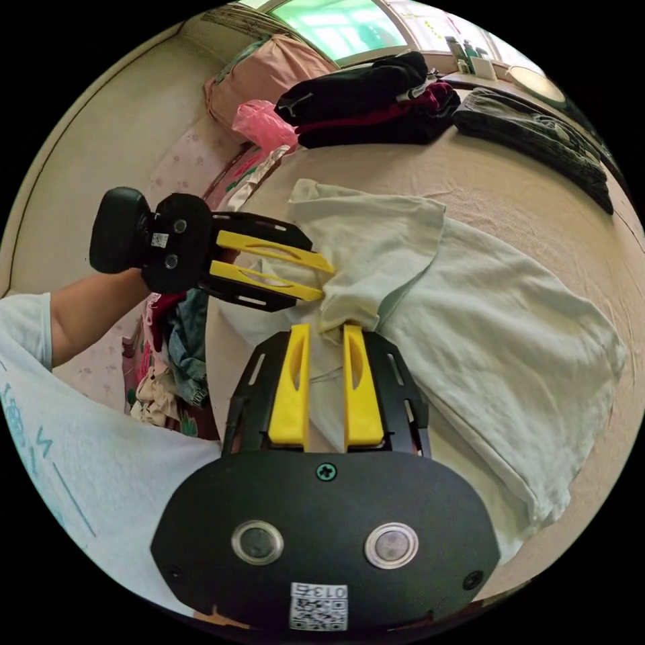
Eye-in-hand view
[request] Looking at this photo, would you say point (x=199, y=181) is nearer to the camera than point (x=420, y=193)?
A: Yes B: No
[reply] B
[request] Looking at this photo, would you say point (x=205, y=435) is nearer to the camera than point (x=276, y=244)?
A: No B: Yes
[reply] A
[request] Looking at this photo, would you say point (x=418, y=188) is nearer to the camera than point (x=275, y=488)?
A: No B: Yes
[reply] A
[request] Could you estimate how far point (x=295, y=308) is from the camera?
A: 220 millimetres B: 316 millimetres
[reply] A
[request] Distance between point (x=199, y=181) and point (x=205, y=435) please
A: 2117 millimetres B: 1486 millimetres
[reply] A
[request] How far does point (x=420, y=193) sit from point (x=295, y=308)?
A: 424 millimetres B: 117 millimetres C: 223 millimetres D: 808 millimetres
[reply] C
